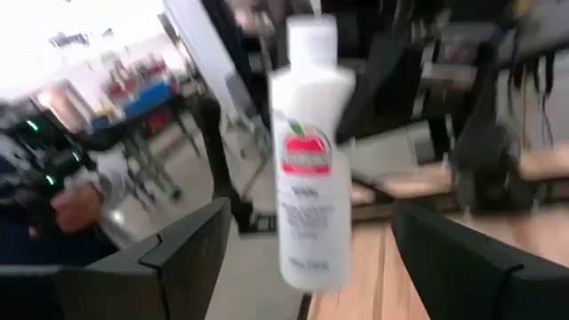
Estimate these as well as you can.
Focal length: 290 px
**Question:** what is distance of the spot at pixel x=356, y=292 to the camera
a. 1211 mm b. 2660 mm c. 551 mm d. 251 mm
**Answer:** c

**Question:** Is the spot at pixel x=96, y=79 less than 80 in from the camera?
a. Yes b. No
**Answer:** b

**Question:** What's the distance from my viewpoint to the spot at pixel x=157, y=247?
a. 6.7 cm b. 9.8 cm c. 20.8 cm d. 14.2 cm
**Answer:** a

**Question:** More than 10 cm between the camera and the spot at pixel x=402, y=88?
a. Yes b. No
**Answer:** a

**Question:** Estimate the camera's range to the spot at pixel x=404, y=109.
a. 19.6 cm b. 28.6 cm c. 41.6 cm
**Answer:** a

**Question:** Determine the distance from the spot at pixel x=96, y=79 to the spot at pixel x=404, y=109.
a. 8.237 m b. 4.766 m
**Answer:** b

